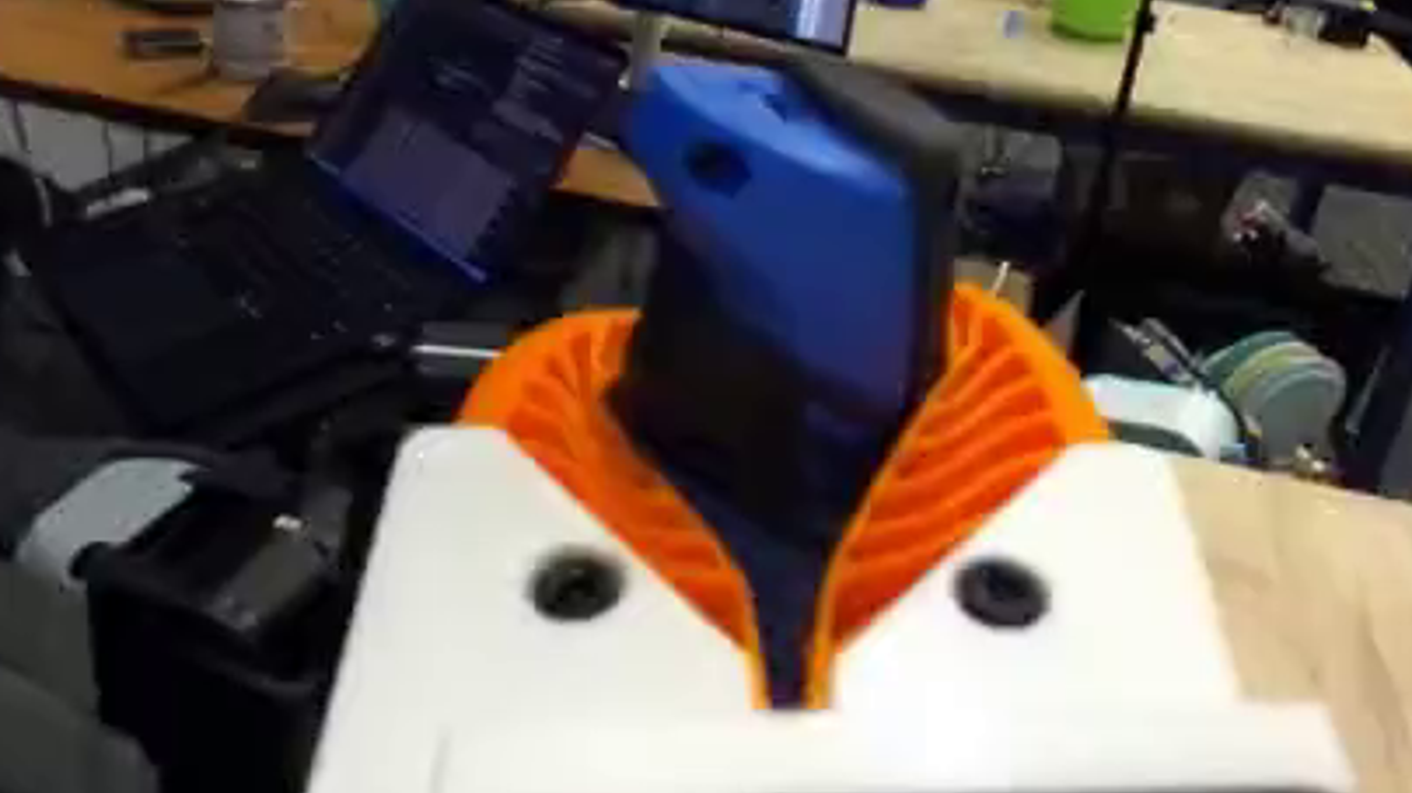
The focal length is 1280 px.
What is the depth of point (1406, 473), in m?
2.491
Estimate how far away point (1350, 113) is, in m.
2.229
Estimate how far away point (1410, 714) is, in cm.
65.9
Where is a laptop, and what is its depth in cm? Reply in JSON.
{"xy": [260, 281], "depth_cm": 93.8}
